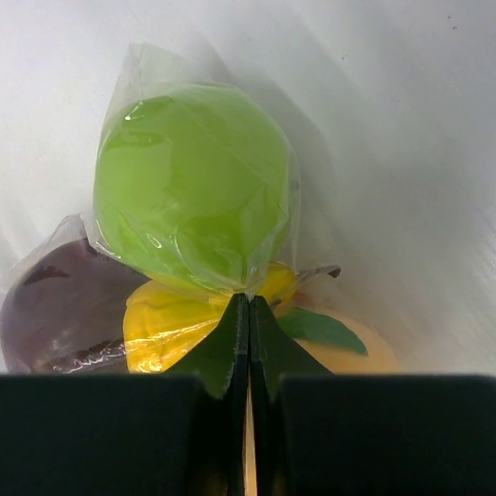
- From the camera's angle, does the dark red apple seen at (62,312) head right if it's pushed at the green apple seen at (191,186)?
1) yes 2) no
- 1
- Sweeping across the image from its right edge, which of the green apple seen at (191,186) or the dark red apple seen at (62,312) would the gripper draw level with first?
1) the green apple 2) the dark red apple
- 1
